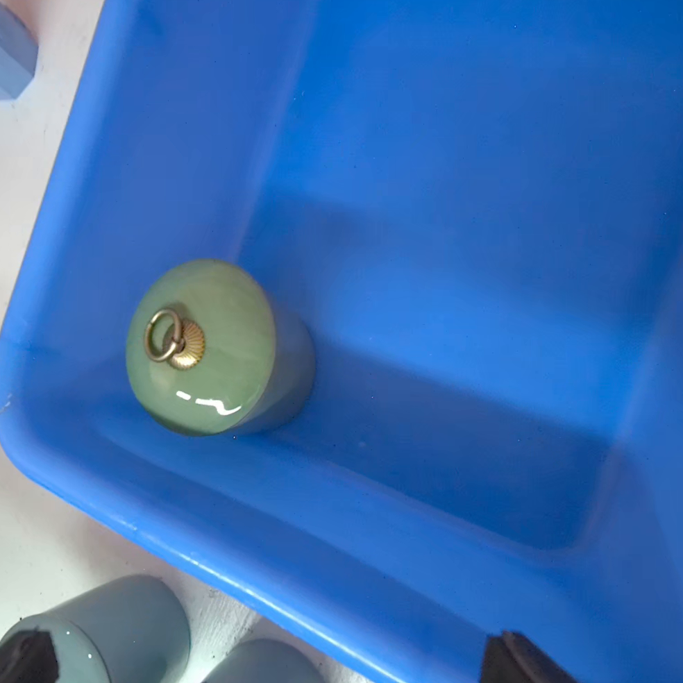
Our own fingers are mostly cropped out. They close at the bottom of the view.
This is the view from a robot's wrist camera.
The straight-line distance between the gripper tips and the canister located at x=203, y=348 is 14.2 centimetres.
